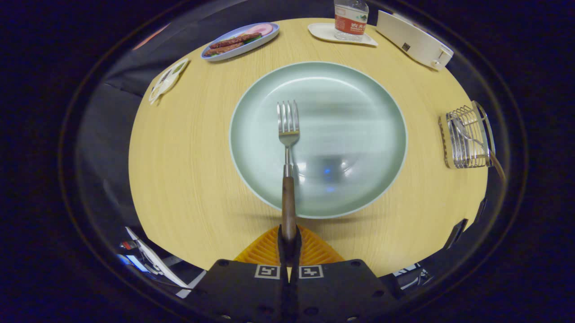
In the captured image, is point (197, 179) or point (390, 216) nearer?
point (390, 216)

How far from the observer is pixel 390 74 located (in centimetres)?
15.9

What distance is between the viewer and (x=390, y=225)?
137mm

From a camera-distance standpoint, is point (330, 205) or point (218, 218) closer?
point (330, 205)

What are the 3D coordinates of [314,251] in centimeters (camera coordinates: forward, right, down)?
(8.8, 1.7, 7.5)

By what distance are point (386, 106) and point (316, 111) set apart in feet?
0.305

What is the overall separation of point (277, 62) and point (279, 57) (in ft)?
0.065

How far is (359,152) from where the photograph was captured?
0.502ft

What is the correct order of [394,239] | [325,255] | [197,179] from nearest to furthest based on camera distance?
[325,255]
[394,239]
[197,179]

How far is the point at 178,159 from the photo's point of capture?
0.194 meters

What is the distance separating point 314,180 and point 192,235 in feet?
0.774

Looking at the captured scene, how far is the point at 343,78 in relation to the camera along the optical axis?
153 millimetres

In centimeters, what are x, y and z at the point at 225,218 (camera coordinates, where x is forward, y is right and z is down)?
(17.0, -9.1, 8.6)

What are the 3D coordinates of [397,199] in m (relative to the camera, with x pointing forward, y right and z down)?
(0.140, 0.133, 0.051)

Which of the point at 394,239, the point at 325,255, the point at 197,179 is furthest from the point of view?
the point at 197,179

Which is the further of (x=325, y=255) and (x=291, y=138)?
(x=291, y=138)

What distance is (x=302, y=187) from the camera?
0.158 metres

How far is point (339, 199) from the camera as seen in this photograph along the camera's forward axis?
0.486ft

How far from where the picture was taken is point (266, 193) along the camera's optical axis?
15.3cm

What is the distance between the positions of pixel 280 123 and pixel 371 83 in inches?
5.37

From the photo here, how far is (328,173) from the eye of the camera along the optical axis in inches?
6.12

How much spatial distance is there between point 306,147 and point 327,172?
39 mm

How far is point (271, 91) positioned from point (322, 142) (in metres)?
0.105
